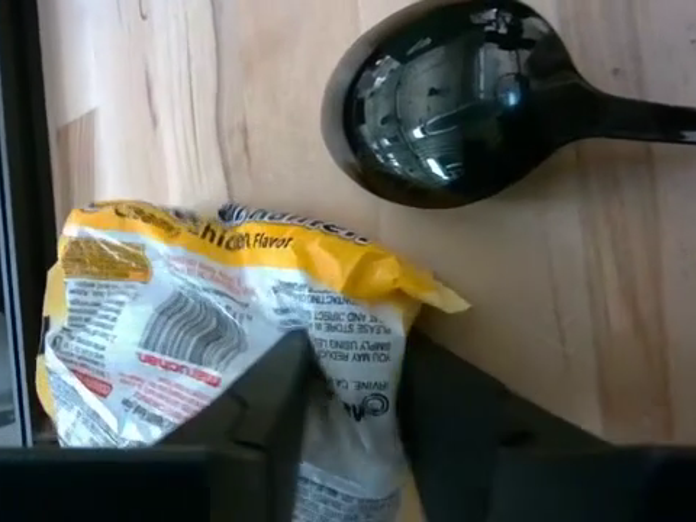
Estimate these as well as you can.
**What is the depth value of the black spoon at <448, 106>? (Unit: millimetres)**
88 mm.

**What is the depth value of the packet at <202, 334>? (Unit: millimetres)**
111 mm.

**What is the depth value of point <123, 434>? (Unit: millimetres)**
113 mm.

**What is the depth value of point <660, 38>? (Unit: millimetres)**
86 mm.

**What is the depth value of point <440, 490>? (Unit: millimetres)**
78 mm.

**What is the depth value of point <5, 266>? (Unit: millimetres)**
215 mm.

**The packet at <202, 334> from the black spoon at <448, 106>, distance? (Unit: millimetres)**
74 mm.

